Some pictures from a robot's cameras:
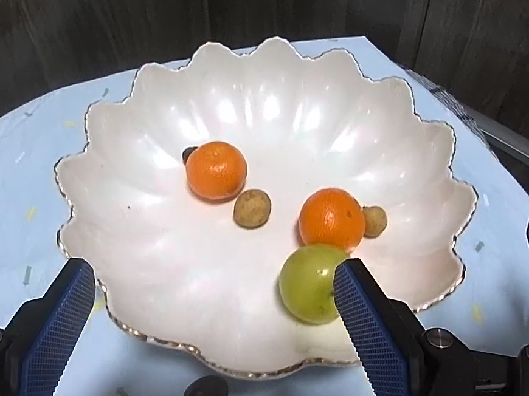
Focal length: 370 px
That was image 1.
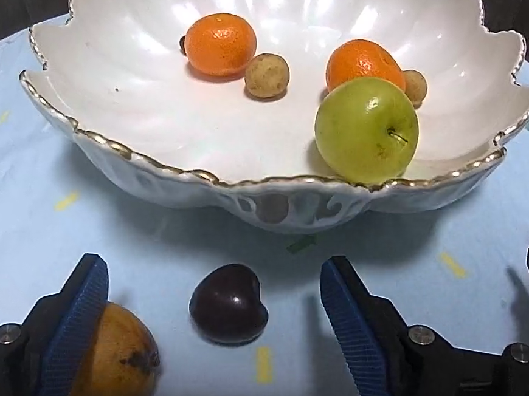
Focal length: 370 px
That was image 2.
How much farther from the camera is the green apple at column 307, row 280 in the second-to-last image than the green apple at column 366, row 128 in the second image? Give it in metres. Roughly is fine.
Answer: 0.05 meters
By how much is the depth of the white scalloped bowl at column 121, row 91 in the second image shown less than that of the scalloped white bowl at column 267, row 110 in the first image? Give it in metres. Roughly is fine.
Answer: 0.11 meters
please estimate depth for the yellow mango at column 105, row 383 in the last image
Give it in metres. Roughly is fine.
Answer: 0.09 meters
